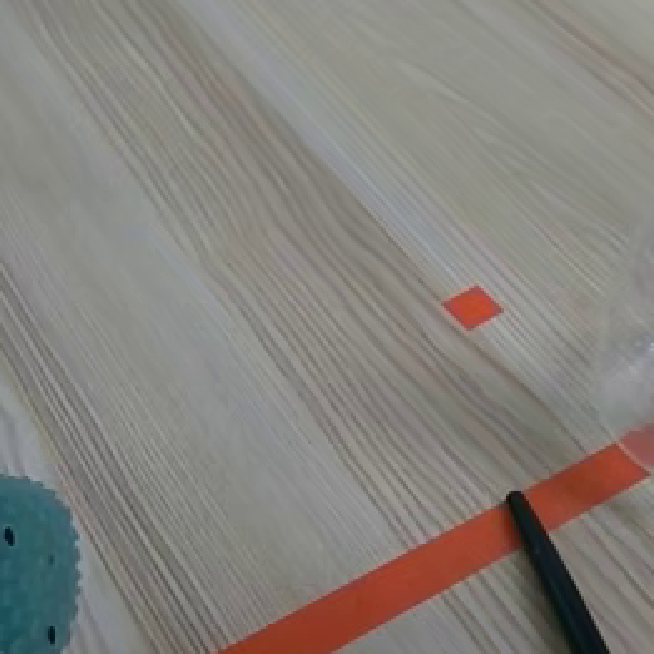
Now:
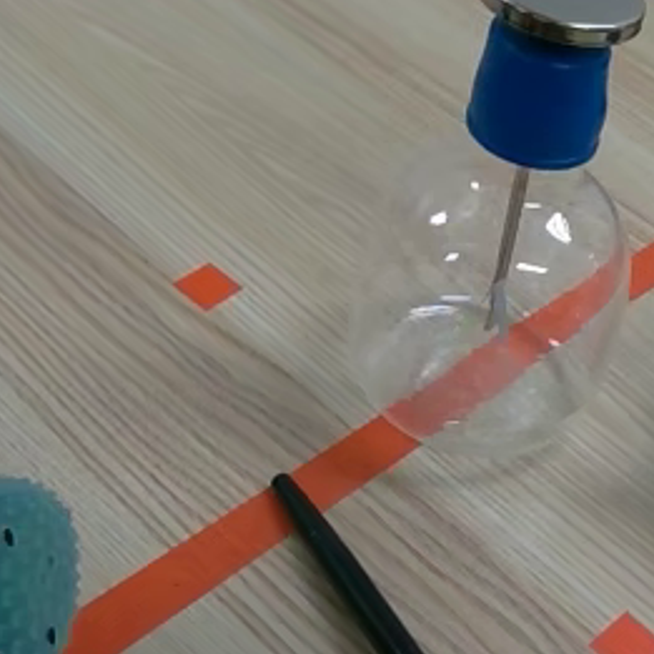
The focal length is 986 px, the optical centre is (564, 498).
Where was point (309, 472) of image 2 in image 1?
[541, 491]
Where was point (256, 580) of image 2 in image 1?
[480, 588]
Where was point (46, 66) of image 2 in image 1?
[360, 100]
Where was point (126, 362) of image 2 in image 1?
[394, 373]
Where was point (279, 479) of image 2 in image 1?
[512, 495]
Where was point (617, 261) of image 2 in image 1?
out of view
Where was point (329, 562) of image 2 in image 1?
[548, 580]
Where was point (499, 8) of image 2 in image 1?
out of view
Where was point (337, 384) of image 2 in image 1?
[579, 408]
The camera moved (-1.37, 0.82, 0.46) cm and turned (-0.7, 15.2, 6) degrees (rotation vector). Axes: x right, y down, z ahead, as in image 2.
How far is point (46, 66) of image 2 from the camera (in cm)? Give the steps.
Same point in image 1: (360, 100)
Lens distortion: too large to triangulate
Estimated depth ~ 44.5 cm
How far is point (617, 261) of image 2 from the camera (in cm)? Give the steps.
Same point in image 1: out of view, so can't triangulate
Estimated depth ~ 32.3 cm
